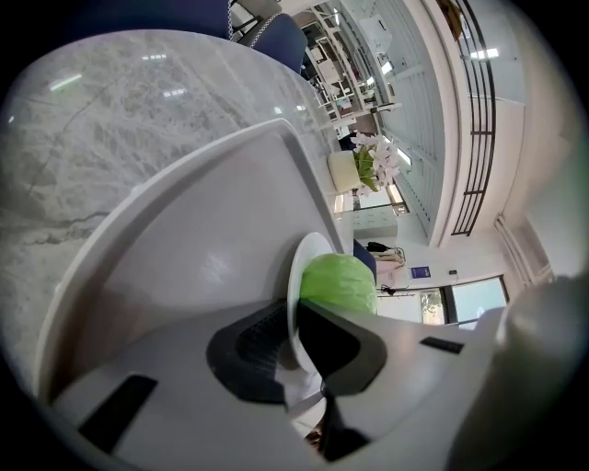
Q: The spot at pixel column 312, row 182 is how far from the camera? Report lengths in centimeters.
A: Depth: 18.0 centimeters.
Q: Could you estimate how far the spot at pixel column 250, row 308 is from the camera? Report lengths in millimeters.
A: Its depth is about 92 millimeters.
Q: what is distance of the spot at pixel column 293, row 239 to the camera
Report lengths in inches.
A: 5.8 inches, roughly.
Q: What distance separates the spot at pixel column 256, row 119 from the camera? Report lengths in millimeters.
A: 131 millimeters or so.
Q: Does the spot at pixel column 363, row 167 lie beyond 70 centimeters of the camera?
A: no
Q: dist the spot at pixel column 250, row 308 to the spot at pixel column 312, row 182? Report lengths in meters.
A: Approximately 0.162 meters.
